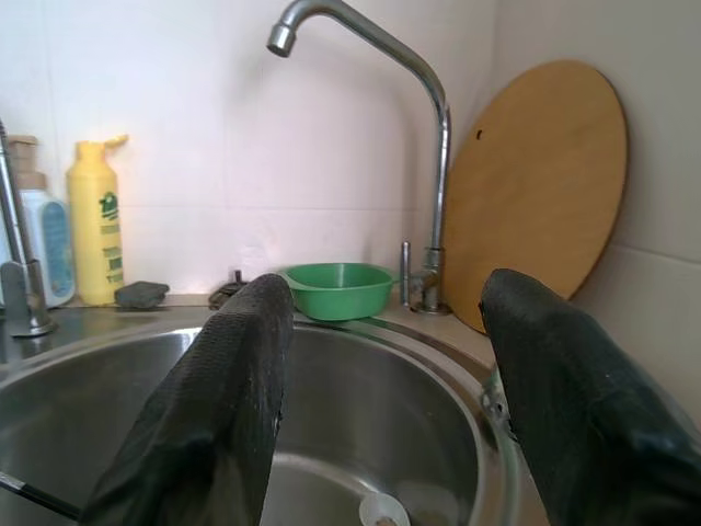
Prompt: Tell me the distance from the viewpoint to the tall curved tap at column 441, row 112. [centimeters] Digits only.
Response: 49.6

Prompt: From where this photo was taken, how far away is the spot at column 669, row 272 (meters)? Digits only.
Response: 0.318

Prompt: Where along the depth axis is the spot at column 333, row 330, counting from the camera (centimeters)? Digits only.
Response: 49.1

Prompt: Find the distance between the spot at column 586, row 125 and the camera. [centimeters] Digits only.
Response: 38.7

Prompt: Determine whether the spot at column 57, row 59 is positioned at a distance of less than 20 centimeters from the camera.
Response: Nope

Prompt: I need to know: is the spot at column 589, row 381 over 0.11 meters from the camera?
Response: Nope

